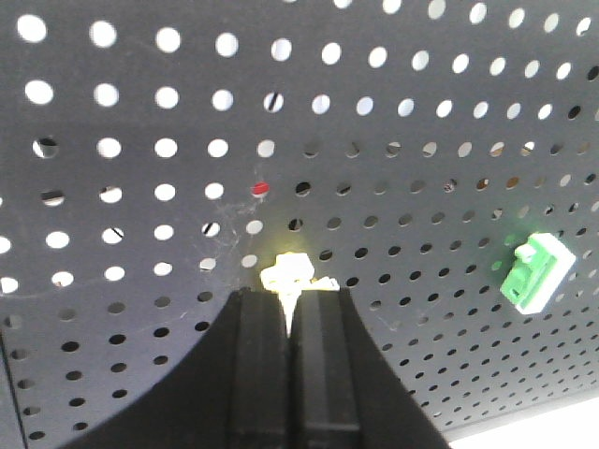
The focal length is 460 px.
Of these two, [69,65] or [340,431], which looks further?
[69,65]

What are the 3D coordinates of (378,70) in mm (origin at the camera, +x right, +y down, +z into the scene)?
(30, -44, 153)

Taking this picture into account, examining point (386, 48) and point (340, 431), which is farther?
point (386, 48)

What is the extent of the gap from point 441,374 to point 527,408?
132 mm

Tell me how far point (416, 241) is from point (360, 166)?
0.052m

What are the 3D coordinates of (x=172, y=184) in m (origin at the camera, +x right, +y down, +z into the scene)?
(-0.038, -0.006, 0.152)

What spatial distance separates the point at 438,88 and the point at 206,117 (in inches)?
3.23

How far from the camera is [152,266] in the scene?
0.544 feet

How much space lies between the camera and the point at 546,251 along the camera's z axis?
20.9 centimetres

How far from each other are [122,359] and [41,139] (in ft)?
0.317

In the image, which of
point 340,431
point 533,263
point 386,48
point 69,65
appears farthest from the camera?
point 533,263

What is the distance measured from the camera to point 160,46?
12.9 centimetres

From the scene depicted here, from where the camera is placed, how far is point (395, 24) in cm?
14.7

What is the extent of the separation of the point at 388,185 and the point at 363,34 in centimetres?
6.0

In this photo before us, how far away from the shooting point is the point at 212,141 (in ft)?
0.487

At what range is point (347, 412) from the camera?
71 millimetres

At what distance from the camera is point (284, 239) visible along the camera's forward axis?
18.0cm

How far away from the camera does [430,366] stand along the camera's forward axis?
26.8 cm

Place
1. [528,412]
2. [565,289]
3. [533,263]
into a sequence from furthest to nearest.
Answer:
[528,412] → [565,289] → [533,263]

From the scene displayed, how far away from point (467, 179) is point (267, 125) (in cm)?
9.2

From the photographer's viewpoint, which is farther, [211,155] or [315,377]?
[211,155]

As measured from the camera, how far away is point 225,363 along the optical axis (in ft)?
0.264

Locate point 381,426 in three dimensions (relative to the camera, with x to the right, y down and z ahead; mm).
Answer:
(14, 33, 68)
